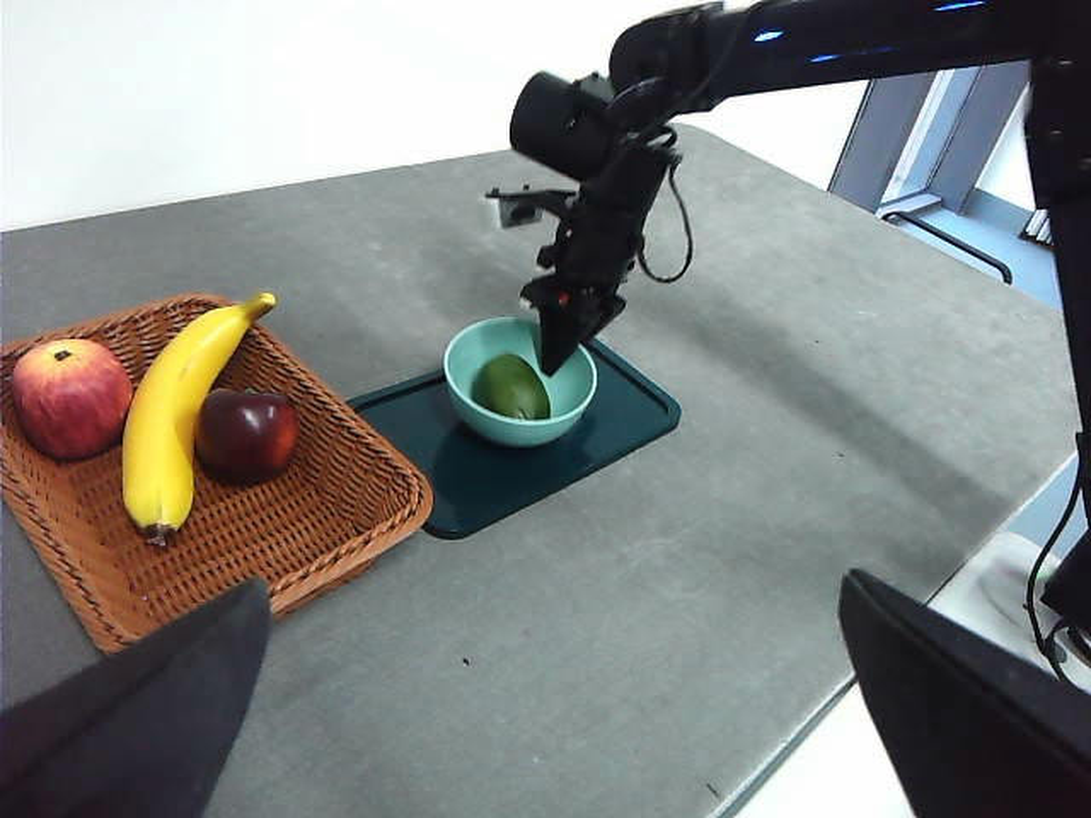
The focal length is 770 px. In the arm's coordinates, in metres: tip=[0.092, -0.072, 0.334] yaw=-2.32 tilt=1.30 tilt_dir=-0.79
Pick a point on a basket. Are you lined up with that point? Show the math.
Basket: at (326, 510)
Spot straight below the gripper: below the picture
Error right in the picture ≈ -0.120 m
Error up in the picture ≈ 0.309 m
Picture right, in the arm's axes = (cos(yaw), sin(yaw)) = (cos(-2.32), sin(-2.32)) = (-0.681, -0.732)
Picture up, in the arm's axes = (-sin(yaw), cos(yaw)) = (0.732, -0.681)
Move = error right × picture right + error up × picture up = -0.120 × (-0.681, -0.732) + 0.309 × (0.732, -0.681) = (0.308, -0.123) m
Target = tip + move = (0.092, -0.072) + (0.308, -0.123) = (0.400, -0.195) m
Distance to move = √(0.308² + (-0.123)²) = 0.332 m
Lined up (within 0.02 m)? 0.332 ≥ 0.02, so no
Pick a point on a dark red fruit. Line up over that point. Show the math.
Dark red fruit: at (248, 433)
Spot straight below the gripper: below the picture
Error right in the picture ≈ -0.169 m
Error up in the picture ≈ 0.315 m
Picture right, in the arm's axes = (cos(yaw), sin(yaw)) = (cos(-2.32), sin(-2.32)) = (-0.681, -0.732)
Picture up, in the arm's axes = (-sin(yaw), cos(yaw)) = (0.732, -0.681)
Move = error right × picture right + error up × picture up = -0.169 × (-0.681, -0.732) + 0.315 × (0.732, -0.681) = (0.346, -0.091) m
Target = tip + move = (0.092, -0.072) + (0.346, -0.091) = (0.438, -0.163) m
Distance to move = √(0.346² + (-0.091)²) = 0.358 m
Lined up to begin with (within 0.02 m)? 0.358 ≥ 0.02, so no
